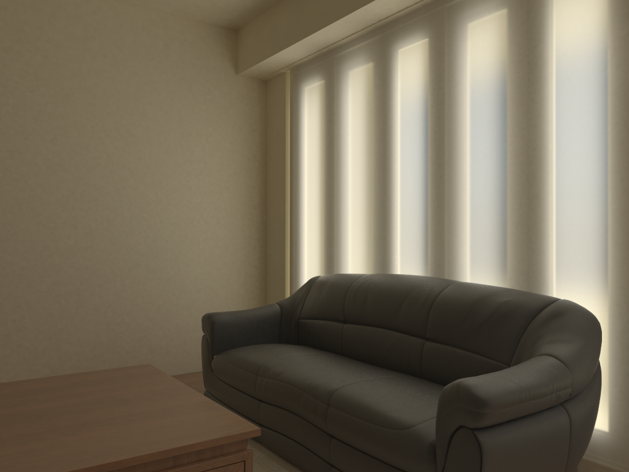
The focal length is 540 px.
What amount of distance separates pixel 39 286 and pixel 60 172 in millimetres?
852

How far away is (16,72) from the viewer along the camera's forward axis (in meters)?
3.88

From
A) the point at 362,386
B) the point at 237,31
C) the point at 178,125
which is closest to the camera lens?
the point at 362,386

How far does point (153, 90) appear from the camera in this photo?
175 inches

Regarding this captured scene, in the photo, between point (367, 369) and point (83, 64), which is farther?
point (83, 64)

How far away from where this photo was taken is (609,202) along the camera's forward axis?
2.45 meters

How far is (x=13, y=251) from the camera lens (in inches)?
152

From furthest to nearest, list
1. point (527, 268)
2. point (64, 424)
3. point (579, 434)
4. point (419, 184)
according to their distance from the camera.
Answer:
point (419, 184)
point (527, 268)
point (579, 434)
point (64, 424)

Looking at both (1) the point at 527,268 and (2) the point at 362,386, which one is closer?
(2) the point at 362,386

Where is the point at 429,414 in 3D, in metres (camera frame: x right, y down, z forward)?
(0.45, 0.70, 2.14)

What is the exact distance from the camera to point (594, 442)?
251 centimetres

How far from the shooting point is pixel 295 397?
2648 mm

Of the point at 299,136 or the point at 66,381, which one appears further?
the point at 299,136

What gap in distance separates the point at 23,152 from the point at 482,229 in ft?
10.5

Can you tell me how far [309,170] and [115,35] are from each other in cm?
185

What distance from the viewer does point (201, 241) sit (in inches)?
184

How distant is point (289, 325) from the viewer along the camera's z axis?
379 centimetres

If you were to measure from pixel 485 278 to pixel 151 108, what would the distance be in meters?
2.97

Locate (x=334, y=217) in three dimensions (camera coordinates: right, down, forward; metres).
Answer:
(0.15, -0.14, 4.14)

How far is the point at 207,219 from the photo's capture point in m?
4.71

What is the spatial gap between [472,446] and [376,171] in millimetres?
2253

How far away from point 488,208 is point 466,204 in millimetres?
149

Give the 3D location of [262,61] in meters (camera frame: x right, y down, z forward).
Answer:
(-0.43, -1.44, 4.49)
